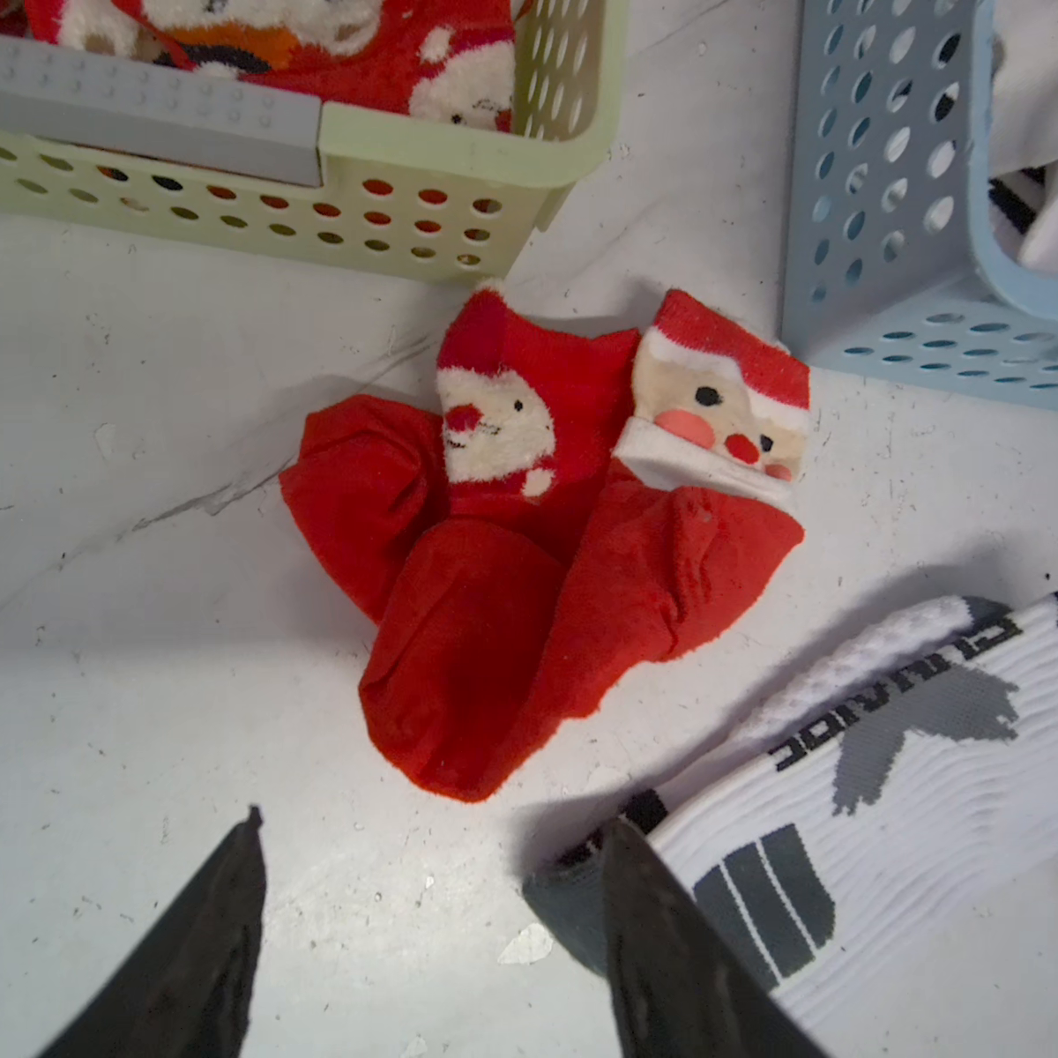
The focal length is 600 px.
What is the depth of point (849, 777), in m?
0.20
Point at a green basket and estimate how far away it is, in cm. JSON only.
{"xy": [428, 204], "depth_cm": 16.1}
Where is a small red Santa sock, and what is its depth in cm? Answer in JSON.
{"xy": [534, 391], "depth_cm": 19.4}
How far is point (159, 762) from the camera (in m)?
0.19
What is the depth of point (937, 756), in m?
0.20
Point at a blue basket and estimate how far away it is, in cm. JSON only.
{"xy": [910, 302], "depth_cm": 16.7}
